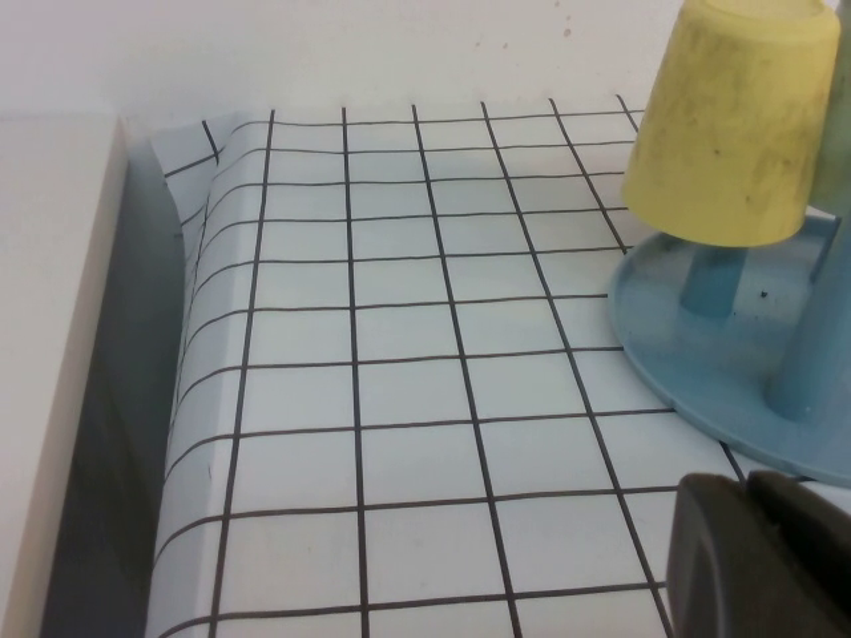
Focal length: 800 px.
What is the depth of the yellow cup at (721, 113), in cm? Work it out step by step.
True size ≈ 6.7 cm
Opposite edges: (650, 99), (821, 133)
Apparent size = √((821 − 650)² + (133 − 99)²) = 174 px
Distance from the camera = focal length × true size / apparent size = 800 × 6.7 / 174 = 30.8 cm
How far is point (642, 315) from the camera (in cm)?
39.0
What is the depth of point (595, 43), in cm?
57.1
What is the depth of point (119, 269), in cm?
61.1
